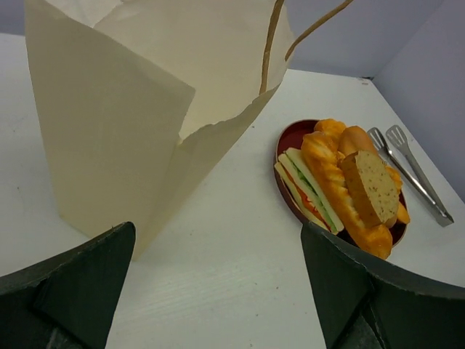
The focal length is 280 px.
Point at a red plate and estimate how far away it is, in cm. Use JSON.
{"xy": [291, 137], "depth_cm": 59.5}
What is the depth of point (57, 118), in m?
0.210
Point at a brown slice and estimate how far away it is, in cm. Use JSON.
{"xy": [370, 185], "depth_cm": 41.0}
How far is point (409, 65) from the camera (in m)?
0.856
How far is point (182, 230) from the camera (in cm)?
40.0
